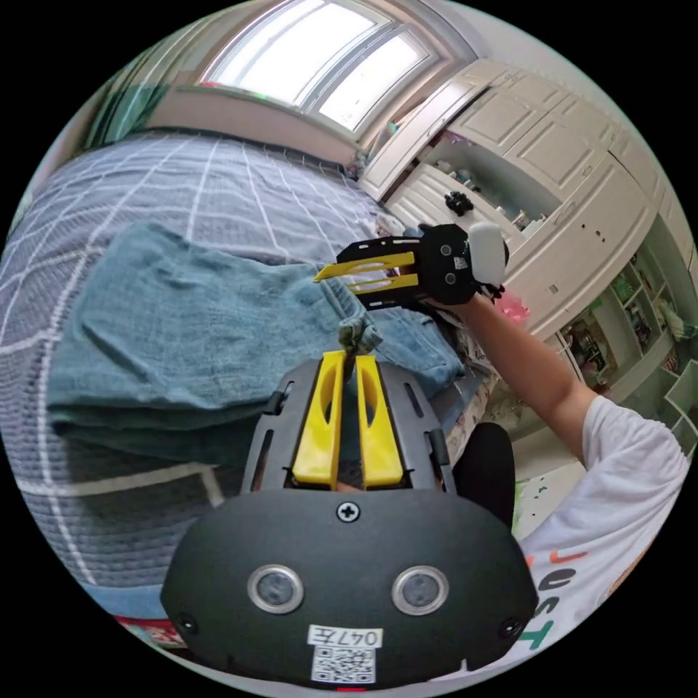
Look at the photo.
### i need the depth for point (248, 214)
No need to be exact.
about 366 mm

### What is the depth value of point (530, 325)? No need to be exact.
about 791 mm

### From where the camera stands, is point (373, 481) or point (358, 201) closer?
point (373, 481)

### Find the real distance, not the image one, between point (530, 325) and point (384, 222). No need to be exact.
about 866 mm

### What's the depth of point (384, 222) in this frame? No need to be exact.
about 725 mm

